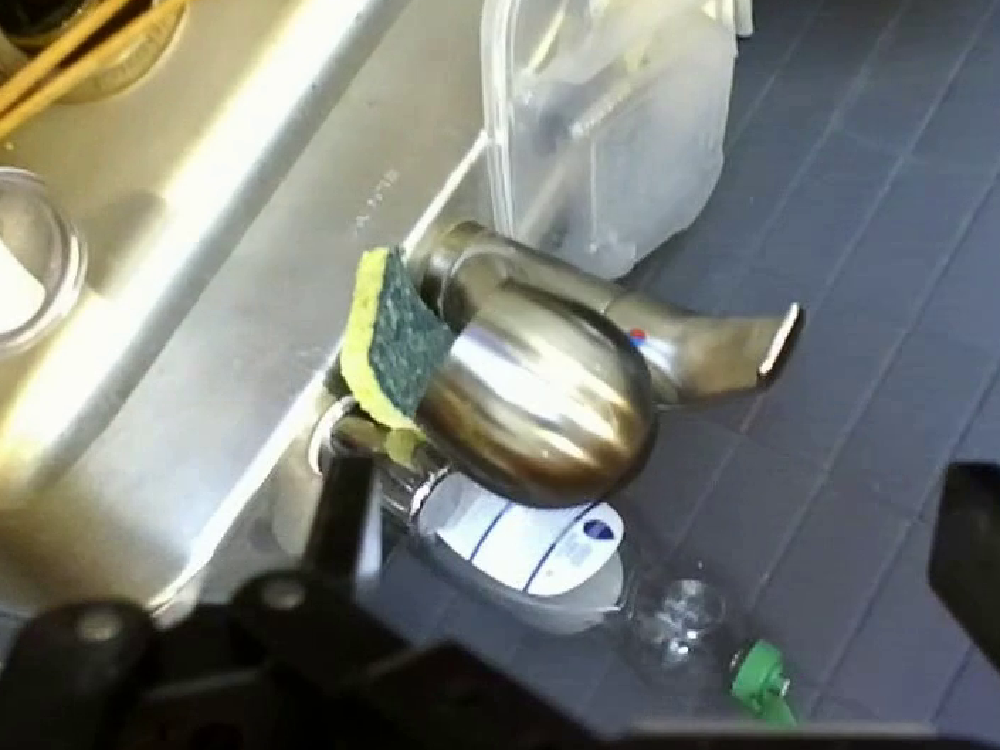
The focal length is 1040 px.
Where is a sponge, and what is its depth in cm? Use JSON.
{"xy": [399, 339], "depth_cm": 46.7}
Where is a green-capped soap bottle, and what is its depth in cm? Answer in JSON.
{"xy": [542, 552], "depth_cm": 52.5}
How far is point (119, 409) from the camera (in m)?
0.53
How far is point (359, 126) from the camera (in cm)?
54.1
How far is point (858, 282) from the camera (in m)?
0.58
